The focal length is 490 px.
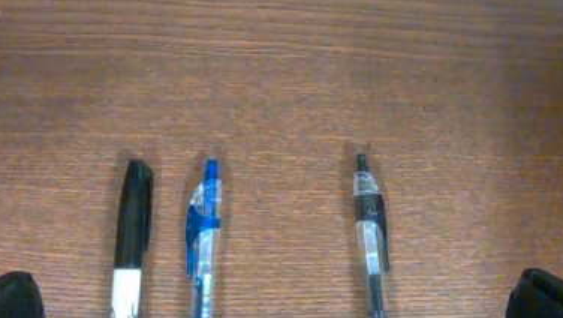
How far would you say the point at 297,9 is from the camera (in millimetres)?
263

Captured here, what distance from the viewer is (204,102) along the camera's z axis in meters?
0.250

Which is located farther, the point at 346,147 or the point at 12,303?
the point at 346,147

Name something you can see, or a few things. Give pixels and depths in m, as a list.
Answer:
- slim black pen (370, 260): 0.231 m
- blue pen (202, 275): 0.226 m
- black marker (128, 275): 0.220 m

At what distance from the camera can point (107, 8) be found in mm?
259

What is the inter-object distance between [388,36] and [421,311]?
14.1 cm

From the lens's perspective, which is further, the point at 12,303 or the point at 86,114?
the point at 86,114

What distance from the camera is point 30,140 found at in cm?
24.3

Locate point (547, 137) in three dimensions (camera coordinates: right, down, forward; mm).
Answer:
(139, -12, 253)

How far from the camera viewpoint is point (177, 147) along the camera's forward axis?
0.803ft

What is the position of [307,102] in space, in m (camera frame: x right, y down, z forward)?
(0.014, -0.029, 0.252)

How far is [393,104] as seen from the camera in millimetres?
254

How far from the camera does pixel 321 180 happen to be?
0.801 feet

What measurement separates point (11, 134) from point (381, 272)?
0.636ft

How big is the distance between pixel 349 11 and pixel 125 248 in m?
0.168

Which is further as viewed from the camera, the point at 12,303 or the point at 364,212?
the point at 364,212

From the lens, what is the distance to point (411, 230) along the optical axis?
0.241m

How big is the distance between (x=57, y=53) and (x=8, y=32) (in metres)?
0.030
